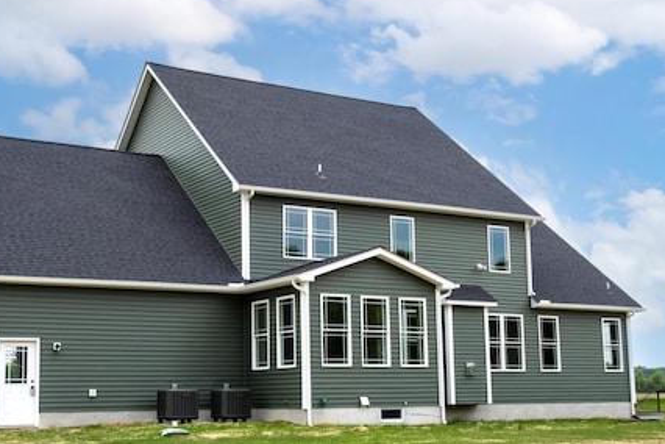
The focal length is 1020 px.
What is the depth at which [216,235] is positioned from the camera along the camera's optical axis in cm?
2648

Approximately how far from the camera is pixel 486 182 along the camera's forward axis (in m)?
31.2

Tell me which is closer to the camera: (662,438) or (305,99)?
(662,438)

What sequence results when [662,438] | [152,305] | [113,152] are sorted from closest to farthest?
1. [662,438]
2. [152,305]
3. [113,152]

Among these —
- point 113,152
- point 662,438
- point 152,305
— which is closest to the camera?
point 662,438

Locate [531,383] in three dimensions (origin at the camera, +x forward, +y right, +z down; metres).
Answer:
(29.77, 5.76, 4.68)

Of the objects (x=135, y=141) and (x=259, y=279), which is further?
(x=135, y=141)

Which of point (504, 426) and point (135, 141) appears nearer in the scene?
point (504, 426)

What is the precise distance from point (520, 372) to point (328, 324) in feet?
27.7

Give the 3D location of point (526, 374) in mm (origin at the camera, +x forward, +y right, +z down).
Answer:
(29708, 5612, 4404)

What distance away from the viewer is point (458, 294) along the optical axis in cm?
2784

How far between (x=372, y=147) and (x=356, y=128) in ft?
4.28

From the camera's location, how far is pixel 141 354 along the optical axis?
23.5 meters

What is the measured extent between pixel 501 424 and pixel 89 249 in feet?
35.9

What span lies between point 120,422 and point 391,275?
23.6 ft

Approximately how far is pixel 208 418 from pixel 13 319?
5257 millimetres

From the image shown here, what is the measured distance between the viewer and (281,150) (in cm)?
2746

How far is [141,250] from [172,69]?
7487 mm

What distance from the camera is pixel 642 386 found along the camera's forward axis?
67.6 m

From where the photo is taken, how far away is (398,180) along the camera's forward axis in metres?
28.5

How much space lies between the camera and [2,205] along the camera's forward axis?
78.9 ft

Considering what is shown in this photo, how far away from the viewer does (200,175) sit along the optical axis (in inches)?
1069

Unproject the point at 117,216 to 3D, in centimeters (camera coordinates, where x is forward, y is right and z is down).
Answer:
(2563, -543, -14)
